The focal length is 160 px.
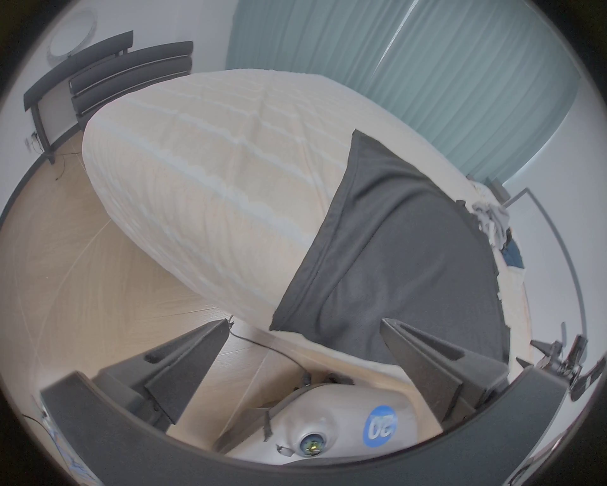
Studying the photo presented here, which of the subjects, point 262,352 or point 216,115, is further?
point 262,352

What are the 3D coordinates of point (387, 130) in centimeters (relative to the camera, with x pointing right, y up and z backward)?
(30.6, 40.5, -47.8)

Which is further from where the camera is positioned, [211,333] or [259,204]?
[259,204]

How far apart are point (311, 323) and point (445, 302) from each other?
0.602 feet

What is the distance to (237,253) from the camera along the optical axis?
0.141 metres

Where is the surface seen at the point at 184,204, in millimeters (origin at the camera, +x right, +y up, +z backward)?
(-115, 38, -137)

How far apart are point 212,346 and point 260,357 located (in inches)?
18.10

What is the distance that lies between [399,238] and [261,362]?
0.494 metres

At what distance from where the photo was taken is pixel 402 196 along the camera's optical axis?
230 millimetres

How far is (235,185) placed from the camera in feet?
0.502

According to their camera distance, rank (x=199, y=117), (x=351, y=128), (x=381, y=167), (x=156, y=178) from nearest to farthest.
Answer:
(x=156, y=178) → (x=199, y=117) → (x=381, y=167) → (x=351, y=128)

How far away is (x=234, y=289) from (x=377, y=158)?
0.328 m

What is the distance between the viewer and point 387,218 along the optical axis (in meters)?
0.195

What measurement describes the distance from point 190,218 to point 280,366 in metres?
0.494

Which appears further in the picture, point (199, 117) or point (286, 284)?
point (199, 117)

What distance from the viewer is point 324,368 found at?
45.6cm

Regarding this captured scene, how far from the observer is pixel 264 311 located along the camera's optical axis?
18.8cm

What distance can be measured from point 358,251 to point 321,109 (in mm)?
399

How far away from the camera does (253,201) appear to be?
0.151m

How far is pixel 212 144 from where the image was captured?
0.168 metres

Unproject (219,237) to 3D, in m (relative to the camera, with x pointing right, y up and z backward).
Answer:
(-0.075, 0.005, -0.140)

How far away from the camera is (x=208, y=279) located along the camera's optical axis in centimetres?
19.8

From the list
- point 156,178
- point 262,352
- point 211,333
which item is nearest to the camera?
point 211,333
